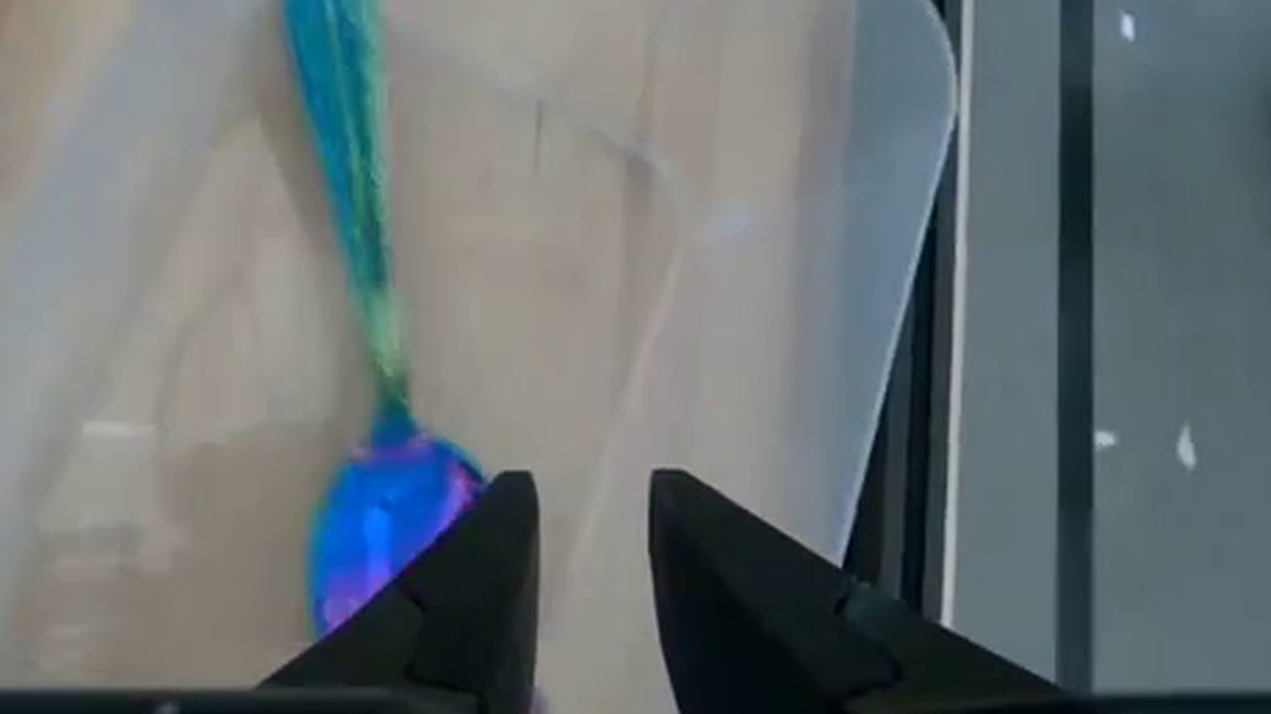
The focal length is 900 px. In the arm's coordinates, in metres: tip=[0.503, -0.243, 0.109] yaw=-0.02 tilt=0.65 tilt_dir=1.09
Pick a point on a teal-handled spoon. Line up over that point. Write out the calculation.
Teal-handled spoon: at (394, 496)
Going straight down, the gripper lands at: (418, 520)
Error right in the picture ~ -0.011 m
Error up in the picture ~ 0.004 m
Picture right, in the arm's axes = (cos(yaw), sin(yaw)) = (cos(-0.02), sin(-0.02)) = (1.000, -0.020)
Picture up, in the arm's axes = (-sin(yaw), cos(yaw)) = (0.020, 1.000)
Move = error right * picture right + error up * picture up = -0.011 * (1.000, -0.020) + 0.004 * (0.020, 1.000) = (-0.011, 0.004) m
New position = tip + move = (0.503, -0.243) + (-0.011, 0.004) = (0.492, -0.239) m
Length of the move = sqrt((-0.011)**2 + 0.004**2) = 0.012 m
Already lined up (within 0.02 m)? 0.012 < 0.02, so yes
